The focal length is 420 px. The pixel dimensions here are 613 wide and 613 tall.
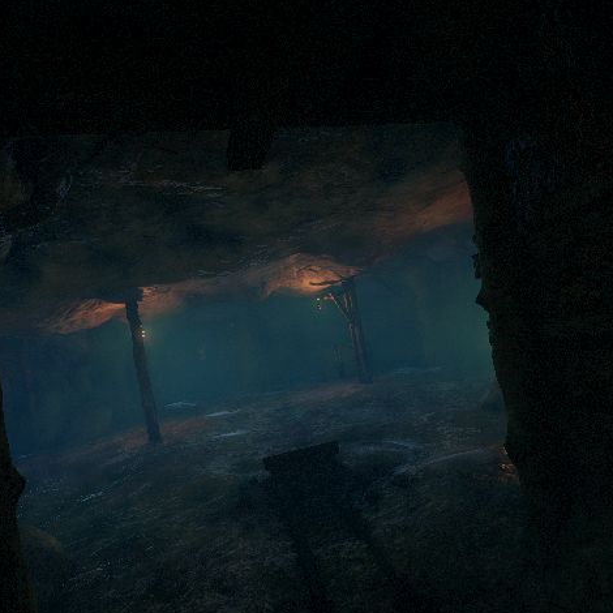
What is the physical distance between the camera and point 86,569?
5333 mm

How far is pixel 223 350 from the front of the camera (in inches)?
1271

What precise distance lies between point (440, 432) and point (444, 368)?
10191 millimetres

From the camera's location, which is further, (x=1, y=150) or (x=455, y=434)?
(x=455, y=434)

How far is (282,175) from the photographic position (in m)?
6.38

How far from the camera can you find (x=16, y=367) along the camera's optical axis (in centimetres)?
1625

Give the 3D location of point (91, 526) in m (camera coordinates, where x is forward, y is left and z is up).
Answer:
(6.93, 3.64, -3.73)

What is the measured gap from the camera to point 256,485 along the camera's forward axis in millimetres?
7098

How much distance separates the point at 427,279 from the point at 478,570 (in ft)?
55.1

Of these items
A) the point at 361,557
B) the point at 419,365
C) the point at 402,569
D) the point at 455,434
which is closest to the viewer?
the point at 402,569

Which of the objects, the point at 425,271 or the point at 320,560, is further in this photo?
the point at 425,271

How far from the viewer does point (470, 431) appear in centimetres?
831

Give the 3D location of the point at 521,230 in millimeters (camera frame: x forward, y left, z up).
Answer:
(4031, -2065, 729)

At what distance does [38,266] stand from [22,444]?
1116 cm

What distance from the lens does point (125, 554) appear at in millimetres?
5562

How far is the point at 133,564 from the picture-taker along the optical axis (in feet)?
17.3

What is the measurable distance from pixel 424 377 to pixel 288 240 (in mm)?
10078

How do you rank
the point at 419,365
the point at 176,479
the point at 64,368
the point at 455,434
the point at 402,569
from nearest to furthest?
the point at 402,569 < the point at 455,434 < the point at 176,479 < the point at 64,368 < the point at 419,365

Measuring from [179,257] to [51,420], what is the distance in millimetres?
12504

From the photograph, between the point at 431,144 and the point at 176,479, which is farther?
the point at 176,479

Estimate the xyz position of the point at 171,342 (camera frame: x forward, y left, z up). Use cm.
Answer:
(3341, 1077, -290)

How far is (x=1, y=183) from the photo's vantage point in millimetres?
4200

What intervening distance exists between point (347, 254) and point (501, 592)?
33.6 feet
